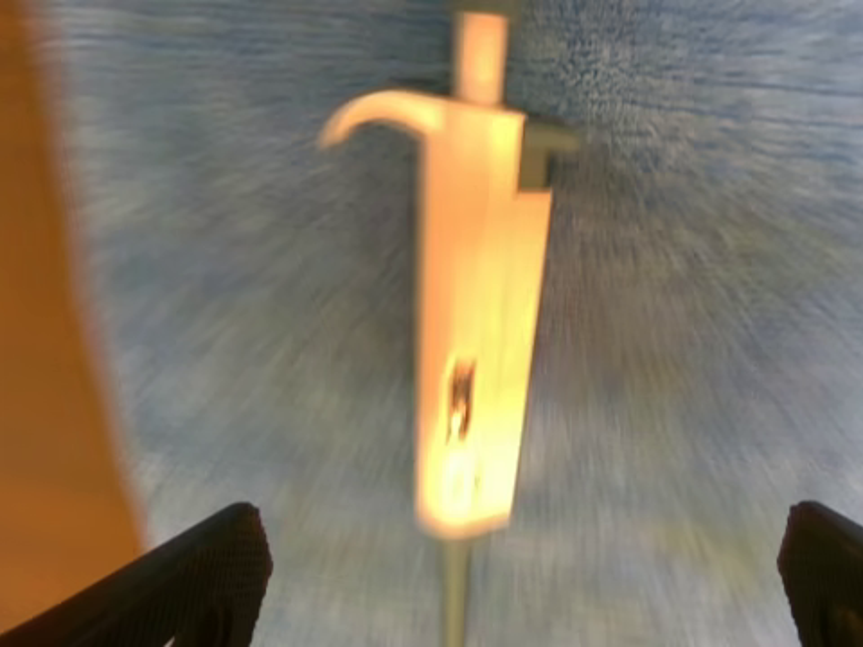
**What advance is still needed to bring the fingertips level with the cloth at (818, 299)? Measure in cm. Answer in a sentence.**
In the pointing direction, the distance still to close between the jaws and the cloth at (818, 299) is 8.4 centimetres.

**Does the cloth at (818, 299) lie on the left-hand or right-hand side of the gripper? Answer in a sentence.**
Relative to the end effector, the cloth at (818, 299) falls on the right.

